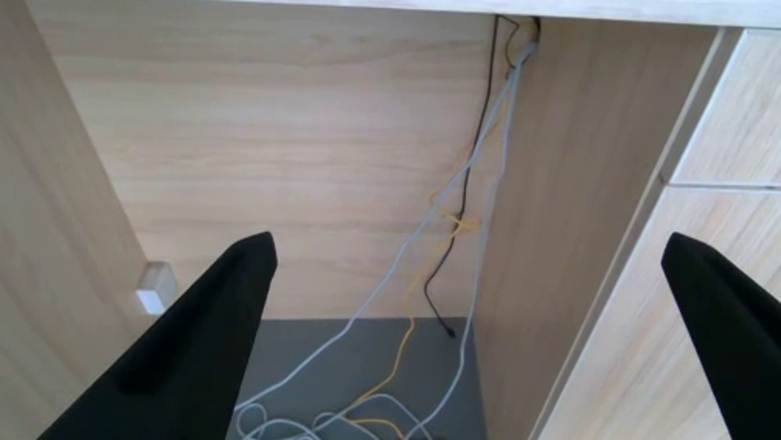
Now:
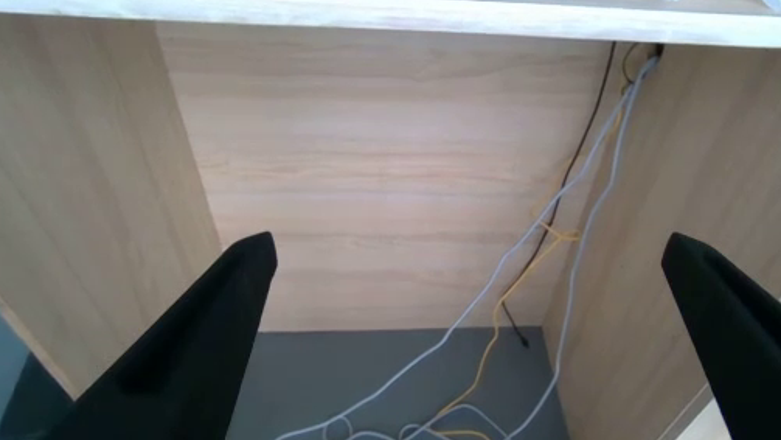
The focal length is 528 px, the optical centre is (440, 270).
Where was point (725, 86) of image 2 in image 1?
[576, 68]
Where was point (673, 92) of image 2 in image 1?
[545, 77]
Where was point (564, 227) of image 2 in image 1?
[469, 216]
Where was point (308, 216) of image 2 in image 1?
[216, 203]
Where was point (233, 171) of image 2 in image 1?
[133, 157]
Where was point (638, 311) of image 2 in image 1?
[525, 299]
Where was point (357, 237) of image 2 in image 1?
[269, 224]
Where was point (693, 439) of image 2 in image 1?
[561, 426]
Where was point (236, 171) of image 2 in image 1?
[137, 157]
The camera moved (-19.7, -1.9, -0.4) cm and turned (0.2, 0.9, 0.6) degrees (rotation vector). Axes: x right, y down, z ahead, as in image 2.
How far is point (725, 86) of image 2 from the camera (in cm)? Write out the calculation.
Match in image 1: (576, 68)
Lens distortion: small
Without the rotation = (576, 68) rotated by (-0.2, -0.9, -0.6) degrees = (565, 70)
Parallax in x = 565 - 725 = -160 px
Pixels from centre = 565 - 440 = 125 px
Depth = (focal length * move right - pixels from centre * move ahead) / parallax = (528 * (-19.7) - 125 * (-0.4)) / (-160) = (-10401.6 - (-50)) / (-160) = -10351.6 / (-160) = 64.7 cm
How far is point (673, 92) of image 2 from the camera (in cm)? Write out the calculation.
Match in image 1: (545, 77)
Lens distortion: small
Without the rotation = (545, 77) rotated by (-0.2, -0.9, -0.6) degrees = (534, 79)
Parallax in x = 534 - 673 = -139 px
Pixels from centre = 534 - 440 = 94 px
Depth = (focal length * move right - pixels from centre * move ahead) / parallax = (528 * (-19.7) - 94 * (-0.4)) / (-139) = (-10401.6 - (-37.6)) / (-139) = -10364 / (-139) = 74.6 cm
